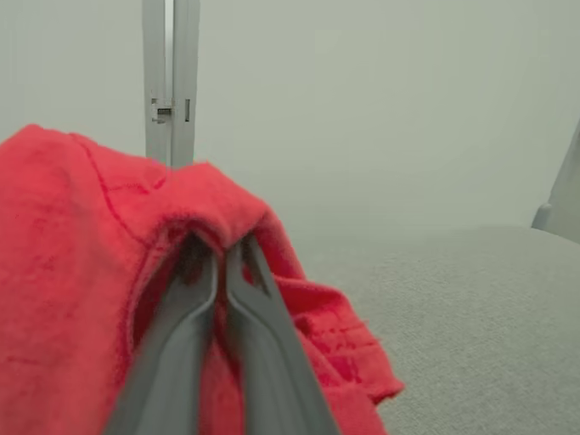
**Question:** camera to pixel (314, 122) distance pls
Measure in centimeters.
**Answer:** The range from the camera to pixel (314, 122) is 74.0 centimeters.

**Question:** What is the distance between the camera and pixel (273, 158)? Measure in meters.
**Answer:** The estimated depth of pixel (273, 158) from the camera is 0.729 meters.

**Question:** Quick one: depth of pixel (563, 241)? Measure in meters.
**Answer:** Pixel (563, 241) has a depth from the camera of 0.646 meters.

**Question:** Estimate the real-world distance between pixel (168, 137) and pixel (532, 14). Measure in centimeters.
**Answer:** Going straight from pixel (168, 137) to pixel (532, 14) covers 74.3 centimeters.

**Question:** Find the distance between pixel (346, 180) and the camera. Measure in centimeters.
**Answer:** In camera coordinates, pixel (346, 180) has a depth of 83.1 centimeters.

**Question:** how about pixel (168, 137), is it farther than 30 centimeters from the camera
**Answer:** Yes.

